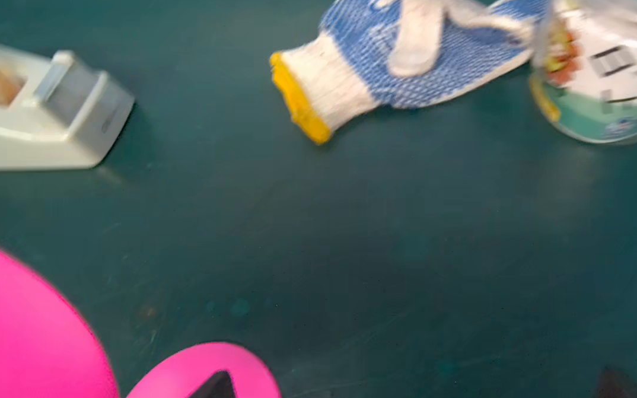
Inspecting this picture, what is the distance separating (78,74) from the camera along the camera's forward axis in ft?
0.842

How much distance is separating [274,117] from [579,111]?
0.591ft

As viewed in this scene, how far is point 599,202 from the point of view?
182mm

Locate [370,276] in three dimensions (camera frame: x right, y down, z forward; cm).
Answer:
(2.7, 3.5, 19.8)

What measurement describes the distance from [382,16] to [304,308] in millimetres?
179

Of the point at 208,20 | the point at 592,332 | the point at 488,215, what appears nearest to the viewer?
the point at 592,332

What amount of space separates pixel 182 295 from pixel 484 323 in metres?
0.147

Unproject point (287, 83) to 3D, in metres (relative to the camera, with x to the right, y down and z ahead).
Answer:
(-0.017, -0.066, 0.249)

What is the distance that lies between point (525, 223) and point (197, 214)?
6.95 inches

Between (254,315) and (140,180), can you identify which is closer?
(254,315)

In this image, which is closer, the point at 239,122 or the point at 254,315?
the point at 254,315

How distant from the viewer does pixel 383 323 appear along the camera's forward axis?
0.608ft

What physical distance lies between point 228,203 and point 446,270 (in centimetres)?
12.5

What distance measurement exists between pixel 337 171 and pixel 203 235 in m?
0.078

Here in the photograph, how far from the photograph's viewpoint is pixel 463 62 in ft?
0.773

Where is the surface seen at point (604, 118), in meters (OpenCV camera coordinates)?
(0.149, -0.039, 0.181)

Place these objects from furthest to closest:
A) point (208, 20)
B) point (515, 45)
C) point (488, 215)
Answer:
point (208, 20) > point (515, 45) > point (488, 215)

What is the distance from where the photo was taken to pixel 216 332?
0.205m

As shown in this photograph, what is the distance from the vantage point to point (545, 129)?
21.0 centimetres

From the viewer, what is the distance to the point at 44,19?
36.8 cm

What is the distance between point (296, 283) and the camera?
20.6cm

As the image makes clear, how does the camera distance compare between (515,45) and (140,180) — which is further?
(140,180)

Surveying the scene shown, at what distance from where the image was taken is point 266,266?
0.703ft
